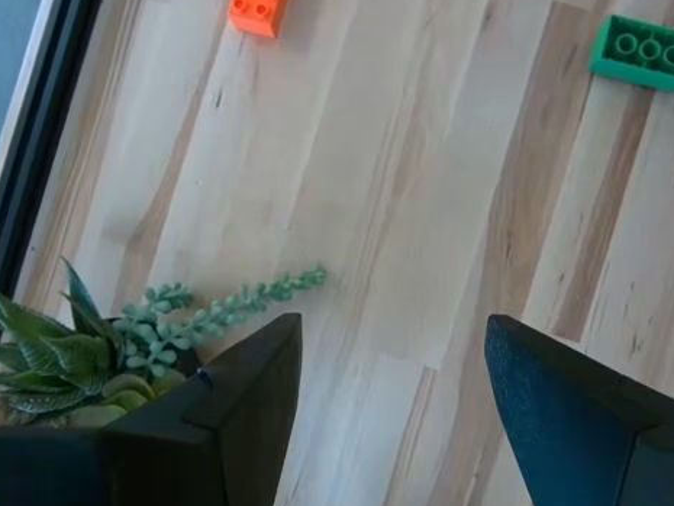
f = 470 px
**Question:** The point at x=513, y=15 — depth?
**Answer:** 330 millimeters

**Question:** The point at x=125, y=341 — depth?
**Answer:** 280 millimeters

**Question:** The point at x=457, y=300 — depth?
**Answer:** 331 millimeters

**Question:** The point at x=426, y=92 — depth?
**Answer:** 335 millimeters

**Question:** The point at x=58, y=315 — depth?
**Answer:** 356 millimeters

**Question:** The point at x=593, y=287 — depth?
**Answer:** 322 millimeters

